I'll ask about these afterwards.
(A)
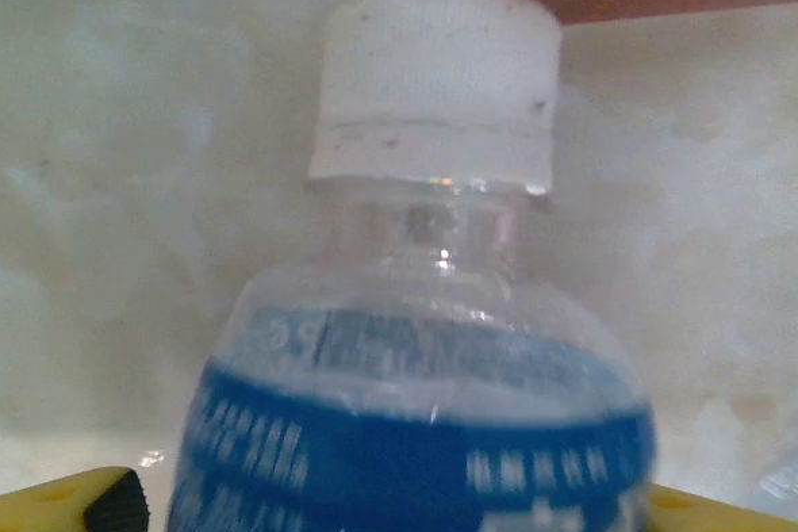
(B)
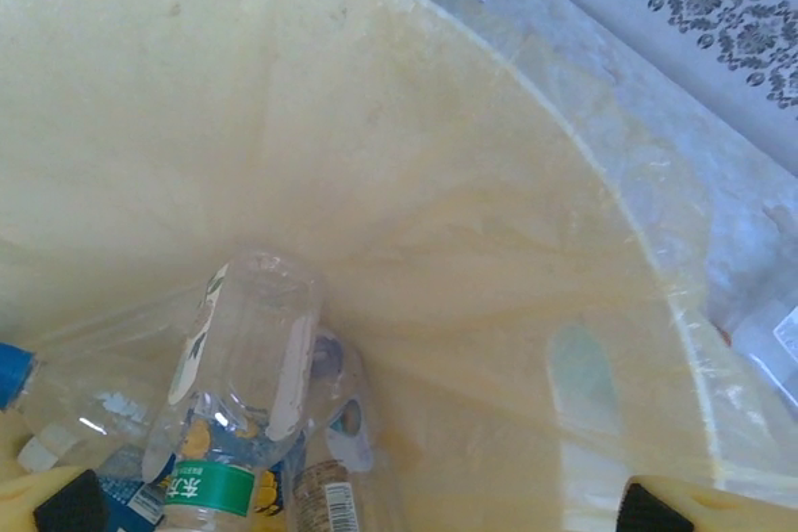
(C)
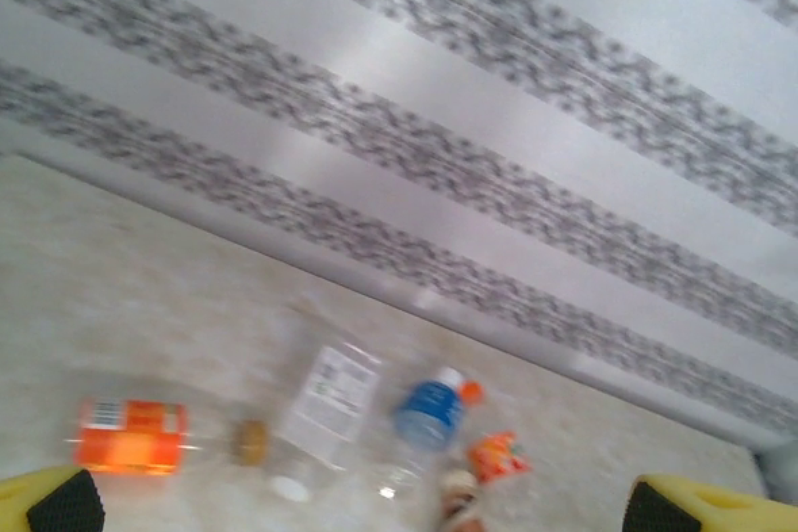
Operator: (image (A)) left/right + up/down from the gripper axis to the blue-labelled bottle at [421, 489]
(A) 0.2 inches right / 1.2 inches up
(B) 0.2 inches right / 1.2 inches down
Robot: (A) 0.2 inches right / 1.2 inches up
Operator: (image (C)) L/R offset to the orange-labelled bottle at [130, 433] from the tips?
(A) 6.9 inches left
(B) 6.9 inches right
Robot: (A) 6.9 inches left
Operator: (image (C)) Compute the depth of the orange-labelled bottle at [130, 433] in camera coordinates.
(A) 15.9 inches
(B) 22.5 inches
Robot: (A) 15.9 inches
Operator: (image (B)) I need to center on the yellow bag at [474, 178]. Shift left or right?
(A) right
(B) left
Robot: (A) right
